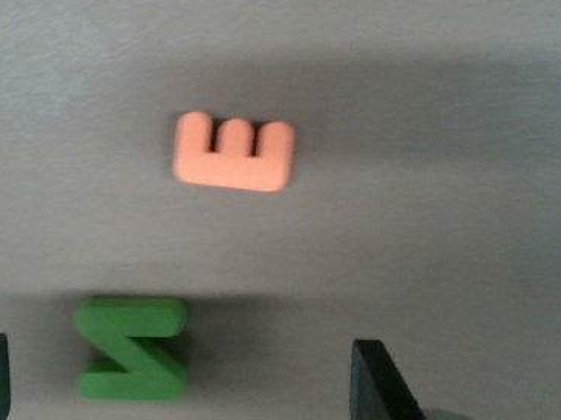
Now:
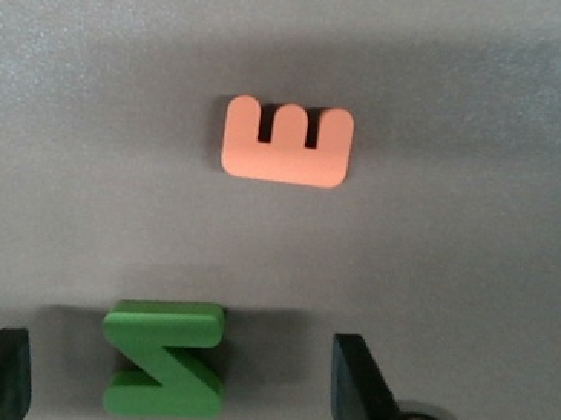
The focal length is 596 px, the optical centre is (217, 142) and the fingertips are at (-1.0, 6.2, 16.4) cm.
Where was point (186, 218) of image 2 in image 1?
[147, 221]
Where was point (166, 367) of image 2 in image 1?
[132, 355]
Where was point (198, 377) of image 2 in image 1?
[161, 364]
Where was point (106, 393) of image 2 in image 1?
[79, 379]
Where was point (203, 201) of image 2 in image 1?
[161, 206]
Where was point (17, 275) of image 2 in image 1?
out of view
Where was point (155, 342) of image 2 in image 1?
[122, 333]
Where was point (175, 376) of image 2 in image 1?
[140, 363]
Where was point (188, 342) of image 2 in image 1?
[150, 332]
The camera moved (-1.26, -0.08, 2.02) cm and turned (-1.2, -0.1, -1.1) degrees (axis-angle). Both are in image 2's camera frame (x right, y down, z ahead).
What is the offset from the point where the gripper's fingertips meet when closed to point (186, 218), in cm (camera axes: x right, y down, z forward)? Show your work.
Match in image 1: (147, 221)
Lens distortion: small
Without the rotation = (147, 221) rotated by (1.2, 0.1, 1.1) degrees = (147, 207)
Parallax in x = 147 - 186 = -39 px
Pixels from centre = 147 - 217 = -70 px
Depth = (focal length * move right - pixels from centre * move ahead) / parallax = (596 * (-1.26) - (-70) * 2.02) / (-39) = (-750.96 - (-141.4)) / (-39) = -609.56 / (-39) = 15.6 cm
Right of the camera = (x - centre x) * depth / focal length = (186 - 217) * 15.6 / 596 = -0.8 cm
Down from the camera = (y - centre y) * depth / focal length = (218 - 142) * 15.6 / 596 = 2.0 cm
Offset = (right, down, depth) - fingertips = (-0.8, 2.0, 15.6) - (-1.0, 6.2, 16.4) = (0.2, -4.2, -0.8) cm
Would closing now pinch that exact spot? no
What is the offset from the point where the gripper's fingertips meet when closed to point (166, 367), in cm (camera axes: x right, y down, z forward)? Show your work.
Match in image 1: (132, 355)
Lens distortion: small
Without the rotation = (132, 355) rotated by (1.2, 0.1, 1.1) degrees = (130, 339)
Parallax in x = 130 - 166 = -36 px
Pixels from centre = 130 - 217 = -87 px
Depth = (focal length * move right - pixels from centre * move ahead) / parallax = (596 * (-1.26) - (-87) * 2.02) / (-36) = (-750.96 - (-175.74)) / (-36) = -575.22 / (-36) = 16.0 cm
Right of the camera = (x - centre x) * depth / focal length = (166 - 217) * 16.0 / 596 = -1.4 cm
Down from the camera = (y - centre y) * depth / focal length = (367 - 142) * 16.0 / 596 = 6.0 cm
Offset = (right, down, depth) - fingertips = (-1.4, 6.0, 16.0) - (-1.0, 6.2, 16.4) = (-0.4, -0.2, -0.4) cm
Would closing now pinch that exact spot? yes
